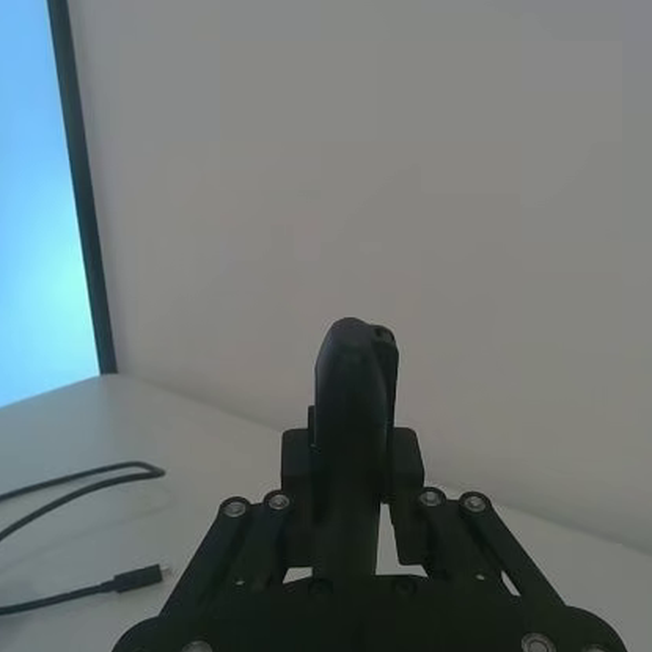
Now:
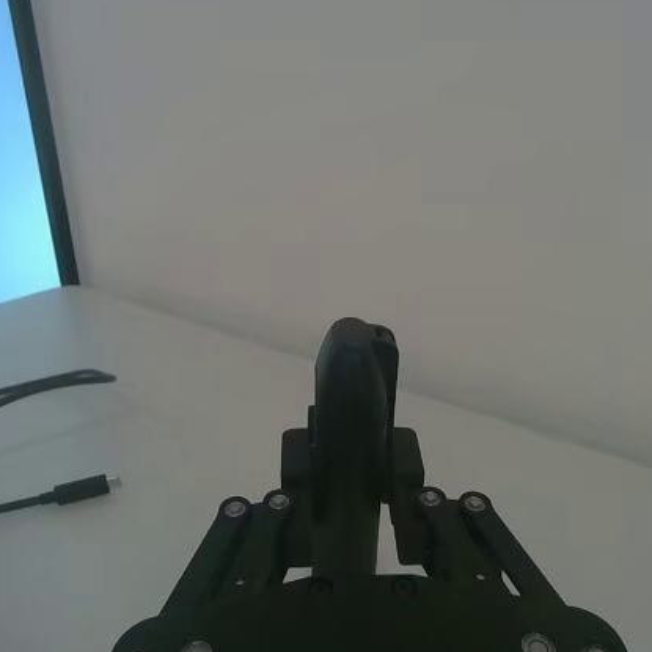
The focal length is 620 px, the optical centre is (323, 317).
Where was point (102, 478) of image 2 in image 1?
[156, 568]
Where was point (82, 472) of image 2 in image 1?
[138, 562]
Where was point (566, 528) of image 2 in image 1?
hidden
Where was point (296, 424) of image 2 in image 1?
hidden
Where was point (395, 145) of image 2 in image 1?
[413, 260]
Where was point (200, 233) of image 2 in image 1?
[234, 330]
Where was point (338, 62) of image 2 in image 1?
[361, 187]
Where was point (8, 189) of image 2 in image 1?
[50, 280]
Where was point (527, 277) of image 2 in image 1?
[535, 379]
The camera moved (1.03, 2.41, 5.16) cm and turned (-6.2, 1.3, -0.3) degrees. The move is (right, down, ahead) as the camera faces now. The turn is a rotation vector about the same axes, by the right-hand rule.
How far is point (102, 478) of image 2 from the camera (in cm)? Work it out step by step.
Match in image 1: (156, 568)
Lens distortion: small
Corrected for the turn = (156, 568) rotated by (6.2, -1.3, 0.3) degrees = (146, 493)
Parallax in x = 146 − 102 = 44 px
Pixels from centre = 146 − 323 = -177 px
Depth = (focal length × move right − pixels from centre × move ahead) / parallax = (620 × 1.03 − (-177) × 5.16) / 44 = (638.6 − (-913.32)) / 44 = 1551.92 / 44 = 35.3 cm
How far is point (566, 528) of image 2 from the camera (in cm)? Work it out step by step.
Match in image 1: hidden, so can't triangulate
Estimated depth ≈ 31.4 cm
